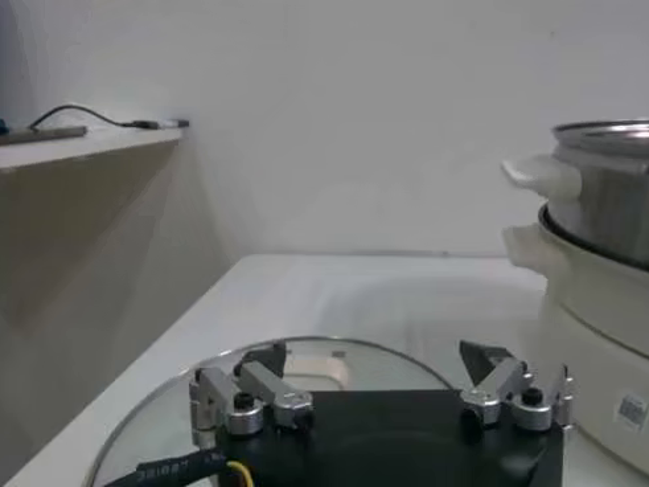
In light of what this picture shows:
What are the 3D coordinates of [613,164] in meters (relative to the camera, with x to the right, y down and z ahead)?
(0.179, -0.049, 0.255)

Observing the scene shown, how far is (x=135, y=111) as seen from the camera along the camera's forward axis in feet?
2.399

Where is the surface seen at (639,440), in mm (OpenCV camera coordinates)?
(204, 127, 265)

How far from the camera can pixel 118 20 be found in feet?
2.268

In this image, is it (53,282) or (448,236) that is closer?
(448,236)

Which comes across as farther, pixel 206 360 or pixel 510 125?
pixel 510 125

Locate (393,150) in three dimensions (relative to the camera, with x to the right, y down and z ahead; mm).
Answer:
(106, -143, 663)

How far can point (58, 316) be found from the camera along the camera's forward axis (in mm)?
892

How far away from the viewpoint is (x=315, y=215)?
721mm

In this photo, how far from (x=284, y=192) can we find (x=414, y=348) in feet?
1.209

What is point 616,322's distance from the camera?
0.271 metres

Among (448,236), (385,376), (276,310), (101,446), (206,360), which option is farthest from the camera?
(448,236)

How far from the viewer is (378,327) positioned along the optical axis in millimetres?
496

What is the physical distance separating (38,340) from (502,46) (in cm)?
101.6

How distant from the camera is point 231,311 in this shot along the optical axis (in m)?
0.555

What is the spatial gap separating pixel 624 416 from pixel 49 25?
902mm

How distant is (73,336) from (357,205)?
644 mm

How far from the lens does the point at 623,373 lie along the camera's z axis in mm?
270

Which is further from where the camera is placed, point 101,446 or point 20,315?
point 20,315

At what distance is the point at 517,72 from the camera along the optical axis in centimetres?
59.3

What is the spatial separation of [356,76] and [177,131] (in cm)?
29.6

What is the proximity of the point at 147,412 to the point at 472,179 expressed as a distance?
525 millimetres

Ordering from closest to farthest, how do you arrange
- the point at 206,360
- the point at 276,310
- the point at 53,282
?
the point at 206,360 < the point at 276,310 < the point at 53,282
